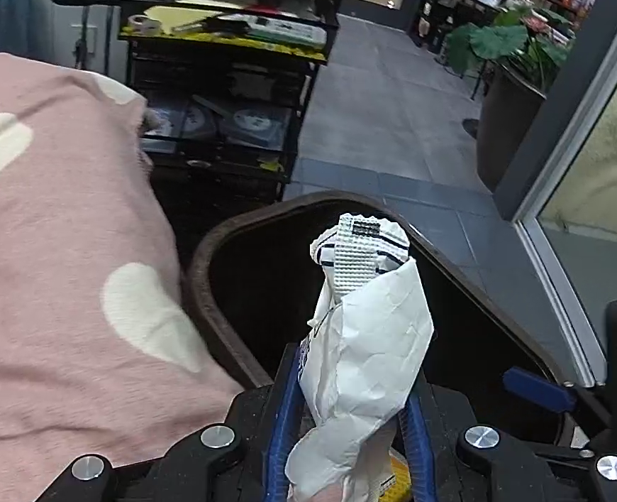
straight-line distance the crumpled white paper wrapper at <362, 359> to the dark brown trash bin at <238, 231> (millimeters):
260
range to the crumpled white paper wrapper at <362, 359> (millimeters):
89
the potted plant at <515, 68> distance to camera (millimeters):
1775
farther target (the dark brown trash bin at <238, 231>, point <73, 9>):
point <73, 9>
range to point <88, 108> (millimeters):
321
